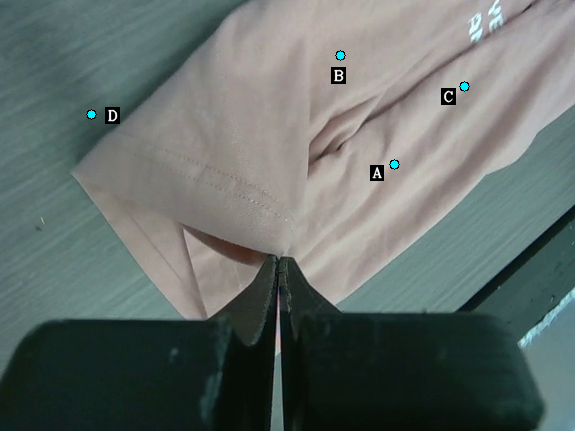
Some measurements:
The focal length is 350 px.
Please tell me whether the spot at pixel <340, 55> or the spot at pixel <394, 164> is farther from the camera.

Looks like the spot at pixel <394, 164>.

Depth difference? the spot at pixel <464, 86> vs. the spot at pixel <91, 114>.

Approximately 0.087m.

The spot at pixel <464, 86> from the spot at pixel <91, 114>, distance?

I'd say 0.252m.

